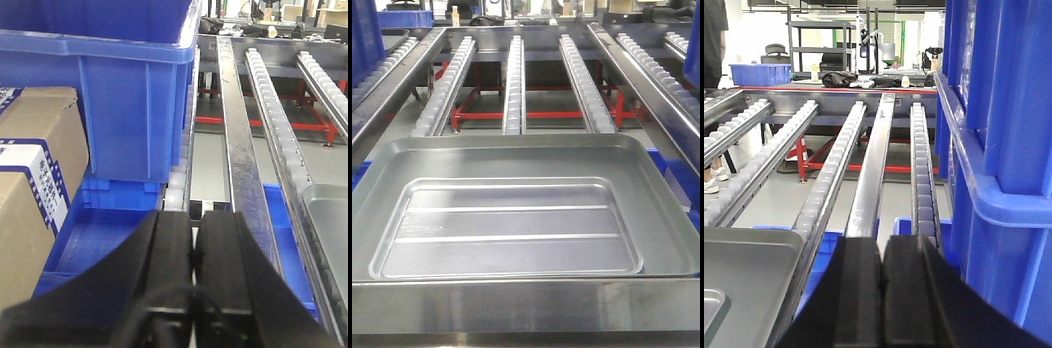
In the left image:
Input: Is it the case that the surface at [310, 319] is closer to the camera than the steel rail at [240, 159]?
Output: Yes
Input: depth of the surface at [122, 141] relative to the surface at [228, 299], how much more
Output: 0.332 m
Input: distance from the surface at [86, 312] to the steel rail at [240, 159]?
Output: 0.440 m
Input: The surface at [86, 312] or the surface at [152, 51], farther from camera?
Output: The surface at [152, 51]
